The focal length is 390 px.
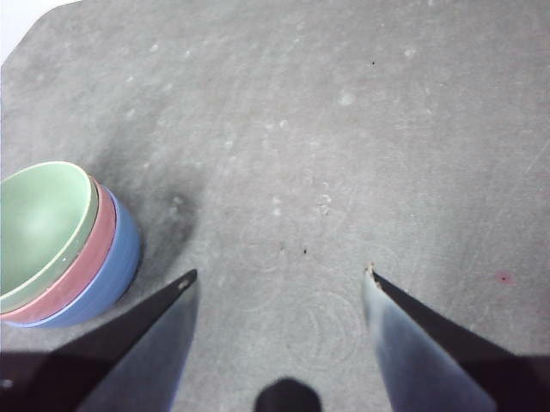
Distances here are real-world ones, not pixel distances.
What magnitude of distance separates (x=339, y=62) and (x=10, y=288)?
422 millimetres

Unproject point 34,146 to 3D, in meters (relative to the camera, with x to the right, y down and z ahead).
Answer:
(-0.386, -0.092, 0.608)

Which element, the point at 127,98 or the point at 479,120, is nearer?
the point at 479,120

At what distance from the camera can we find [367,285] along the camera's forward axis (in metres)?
0.126

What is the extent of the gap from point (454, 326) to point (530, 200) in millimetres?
270

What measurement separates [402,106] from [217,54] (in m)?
0.294

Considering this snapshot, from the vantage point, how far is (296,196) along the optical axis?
0.391 m

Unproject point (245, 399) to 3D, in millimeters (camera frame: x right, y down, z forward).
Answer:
(-29, 156, 311)

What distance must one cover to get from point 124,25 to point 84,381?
781mm

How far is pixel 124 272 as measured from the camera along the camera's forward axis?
35.8 centimetres

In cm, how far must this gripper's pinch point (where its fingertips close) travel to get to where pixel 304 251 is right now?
22.5

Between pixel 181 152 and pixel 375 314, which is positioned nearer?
pixel 375 314

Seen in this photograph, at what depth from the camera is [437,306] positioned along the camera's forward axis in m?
0.295

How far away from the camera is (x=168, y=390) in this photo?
0.340 ft

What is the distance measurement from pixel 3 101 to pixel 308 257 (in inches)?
27.73

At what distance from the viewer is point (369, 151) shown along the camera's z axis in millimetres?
388

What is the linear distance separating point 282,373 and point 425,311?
0.240m

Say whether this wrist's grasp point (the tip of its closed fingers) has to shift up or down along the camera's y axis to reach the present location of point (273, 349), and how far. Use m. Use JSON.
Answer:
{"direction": "down", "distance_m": 0.095}

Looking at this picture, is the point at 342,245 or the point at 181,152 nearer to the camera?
the point at 342,245

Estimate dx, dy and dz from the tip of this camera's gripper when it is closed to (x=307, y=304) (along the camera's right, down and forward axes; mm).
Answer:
(22, 60, 198)

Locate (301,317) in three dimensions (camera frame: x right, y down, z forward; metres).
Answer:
(0.016, 0.095, 0.328)

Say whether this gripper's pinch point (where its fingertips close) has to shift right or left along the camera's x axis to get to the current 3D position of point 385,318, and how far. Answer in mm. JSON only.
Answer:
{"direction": "right", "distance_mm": 29}

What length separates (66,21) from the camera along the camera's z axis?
0.816 m

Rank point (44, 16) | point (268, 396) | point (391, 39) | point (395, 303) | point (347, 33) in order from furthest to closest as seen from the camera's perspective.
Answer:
point (44, 16) → point (347, 33) → point (391, 39) → point (268, 396) → point (395, 303)

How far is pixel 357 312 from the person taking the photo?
1.032 feet

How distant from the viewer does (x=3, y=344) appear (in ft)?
1.403

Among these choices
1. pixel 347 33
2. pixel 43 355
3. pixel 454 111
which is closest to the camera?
pixel 43 355
